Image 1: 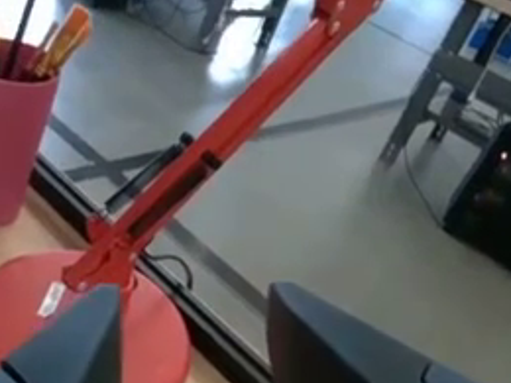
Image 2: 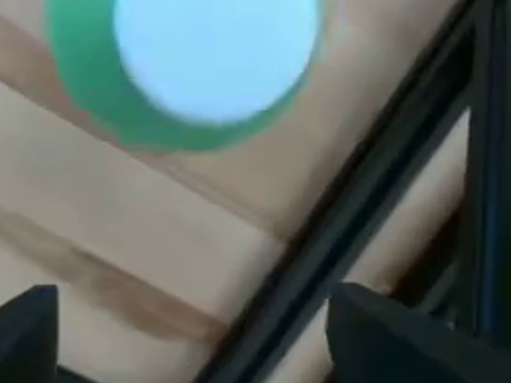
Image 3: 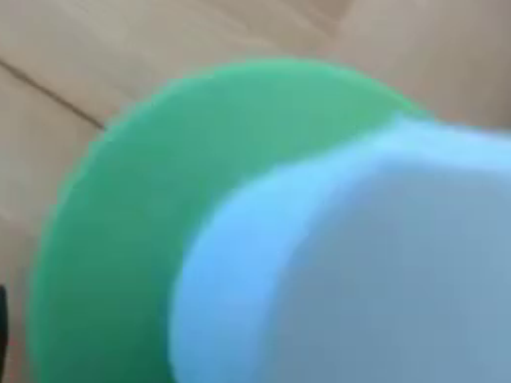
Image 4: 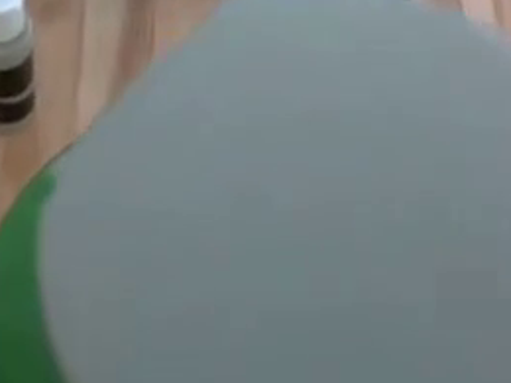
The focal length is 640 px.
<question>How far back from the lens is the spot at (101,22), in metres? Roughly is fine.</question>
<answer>0.4 m</answer>
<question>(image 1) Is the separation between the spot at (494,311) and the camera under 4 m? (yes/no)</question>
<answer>Yes</answer>
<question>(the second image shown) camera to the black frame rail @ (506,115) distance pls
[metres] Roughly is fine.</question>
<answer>0.2 m</answer>
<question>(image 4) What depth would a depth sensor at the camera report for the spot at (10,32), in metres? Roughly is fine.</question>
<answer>0.3 m</answer>
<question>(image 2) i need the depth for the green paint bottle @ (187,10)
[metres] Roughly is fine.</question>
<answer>0.1 m</answer>
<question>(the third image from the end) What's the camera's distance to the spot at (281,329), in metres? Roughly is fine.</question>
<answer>0.3 m</answer>
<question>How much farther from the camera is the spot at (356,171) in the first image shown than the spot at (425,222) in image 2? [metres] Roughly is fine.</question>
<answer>2.6 m</answer>
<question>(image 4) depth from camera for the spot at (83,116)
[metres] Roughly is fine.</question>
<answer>0.4 m</answer>
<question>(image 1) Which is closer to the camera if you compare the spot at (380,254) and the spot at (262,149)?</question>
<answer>The spot at (380,254)</answer>
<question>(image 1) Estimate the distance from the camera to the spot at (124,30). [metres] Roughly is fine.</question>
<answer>3.4 m</answer>
